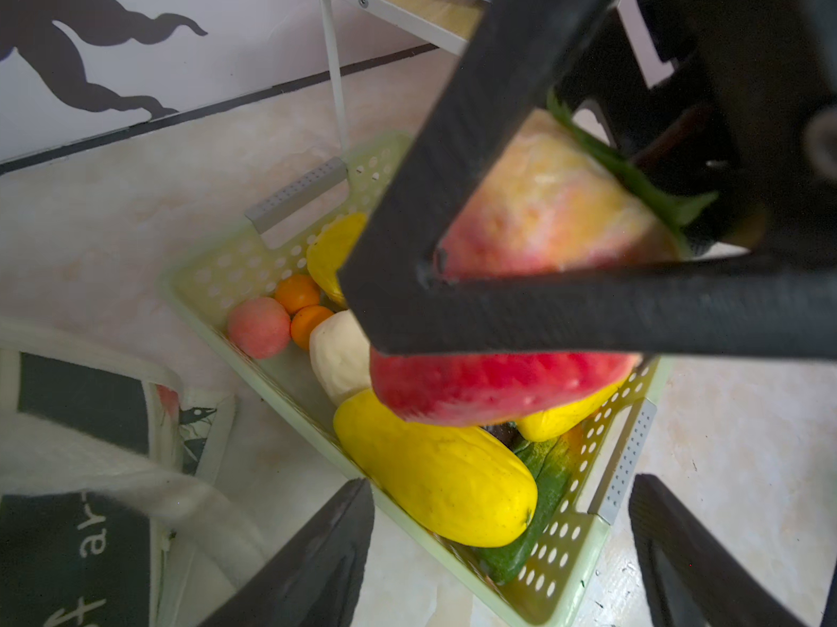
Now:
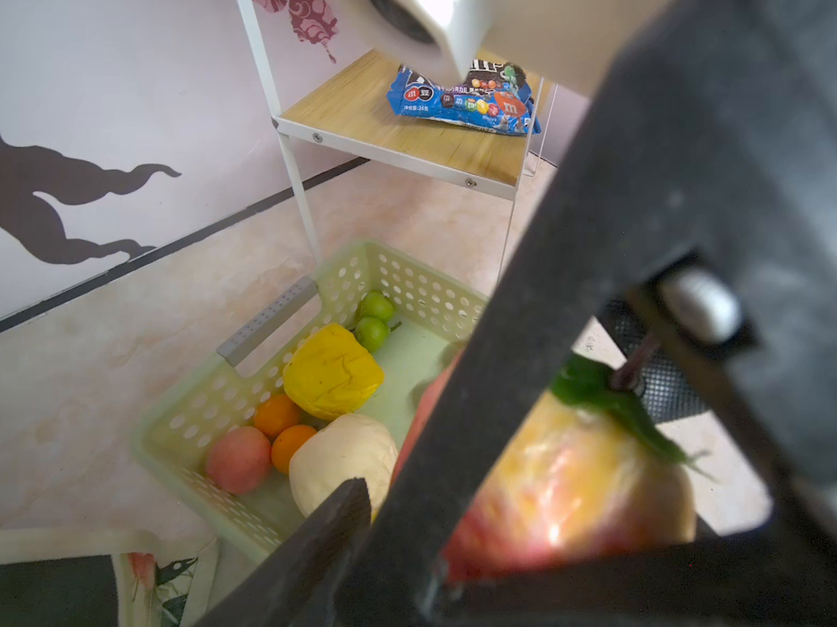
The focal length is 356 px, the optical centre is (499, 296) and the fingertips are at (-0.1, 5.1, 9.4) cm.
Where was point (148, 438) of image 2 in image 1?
[176, 284]
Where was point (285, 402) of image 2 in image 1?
[307, 282]
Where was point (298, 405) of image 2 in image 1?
[320, 287]
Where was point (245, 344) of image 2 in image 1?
[272, 213]
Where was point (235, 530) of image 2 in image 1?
[261, 382]
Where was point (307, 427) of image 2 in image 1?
[328, 310]
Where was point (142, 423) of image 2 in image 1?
[169, 270]
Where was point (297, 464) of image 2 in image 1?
[318, 336]
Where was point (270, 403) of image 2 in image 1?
[292, 281]
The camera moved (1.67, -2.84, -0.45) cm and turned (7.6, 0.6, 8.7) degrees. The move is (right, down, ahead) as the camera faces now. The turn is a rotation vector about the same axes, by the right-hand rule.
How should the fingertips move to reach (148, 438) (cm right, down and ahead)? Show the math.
Match in image 1: (176, 284)
Lens distortion: small, but non-square pixels can throw off triangulation
Depth ≈ 21.3 cm
Right of the camera ≈ -21.0 cm
Down from the camera ≈ 8.0 cm
Offset = (right, down, depth) - fingertips = (-21.0, 8.0, 21.3) - (-0.1, 5.1, 9.4) = (-20.9, 2.9, 11.9) cm
Between the fingers? no
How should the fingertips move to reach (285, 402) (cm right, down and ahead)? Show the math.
Match in image 1: (307, 282)
Lens distortion: small, but non-square pixels can throw off triangulation
Depth ≈ 28.3 cm
Right of the camera ≈ -17.0 cm
Down from the camera ≈ 7.9 cm
Offset = (right, down, depth) - fingertips = (-17.0, 7.9, 28.3) - (-0.1, 5.1, 9.4) = (-16.9, 2.8, 18.9) cm
Between the fingers? no
